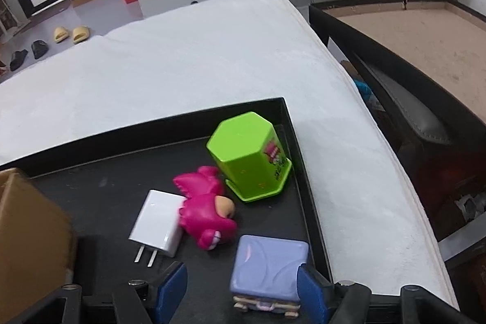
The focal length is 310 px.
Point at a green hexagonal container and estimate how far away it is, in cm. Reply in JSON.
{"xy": [248, 156], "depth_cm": 21.0}
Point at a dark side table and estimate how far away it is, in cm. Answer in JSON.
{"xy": [437, 48], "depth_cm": 37.6}
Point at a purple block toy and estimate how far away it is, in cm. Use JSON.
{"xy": [267, 273], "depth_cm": 17.7}
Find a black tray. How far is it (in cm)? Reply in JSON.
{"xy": [273, 215], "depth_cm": 24.1}
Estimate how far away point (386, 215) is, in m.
0.22
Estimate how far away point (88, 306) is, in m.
0.08
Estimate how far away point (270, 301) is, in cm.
17.8
